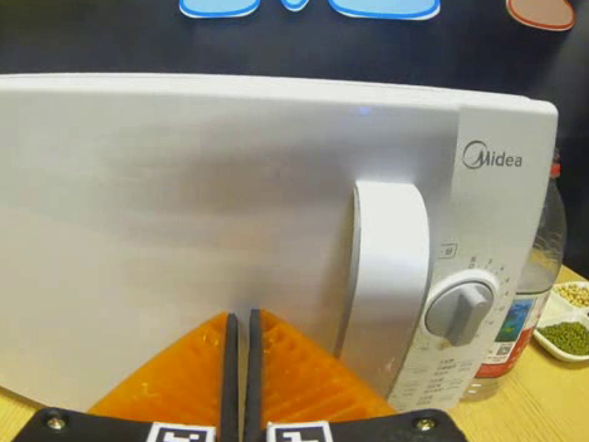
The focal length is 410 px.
I want to know how far point (124, 47) is from the camera. approximately 46.9 cm
Depth comparison between point (470, 35) and point (453, 216): which is farther? point (470, 35)
Which is nearest the camera out of point (573, 313) and point (309, 254)? point (309, 254)
Which one is more distant from the lens: point (34, 21) or point (67, 226)? point (34, 21)
